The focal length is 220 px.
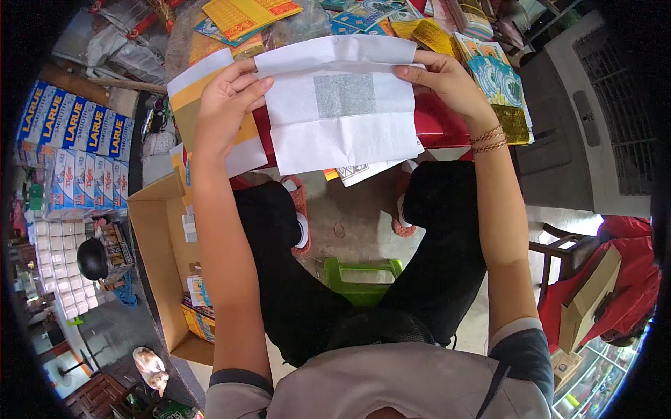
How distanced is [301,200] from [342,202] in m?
0.147

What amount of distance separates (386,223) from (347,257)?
0.627 ft

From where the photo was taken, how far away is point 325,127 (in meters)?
0.246

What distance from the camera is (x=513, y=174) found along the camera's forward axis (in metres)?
0.209

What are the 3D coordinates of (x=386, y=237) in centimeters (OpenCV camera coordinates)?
(17.7, 8.0, 77.2)

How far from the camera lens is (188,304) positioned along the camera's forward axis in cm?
72.6

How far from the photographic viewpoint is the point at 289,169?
27.3 centimetres

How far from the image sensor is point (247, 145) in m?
0.268

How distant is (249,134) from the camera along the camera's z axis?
0.262m

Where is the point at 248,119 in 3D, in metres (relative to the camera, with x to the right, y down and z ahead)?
(-0.120, -0.129, 0.252)

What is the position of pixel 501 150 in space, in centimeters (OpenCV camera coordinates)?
(20.4, -8.2, 20.2)

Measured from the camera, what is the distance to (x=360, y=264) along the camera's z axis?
786 mm

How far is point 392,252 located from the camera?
2.564ft

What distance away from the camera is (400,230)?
0.752 meters
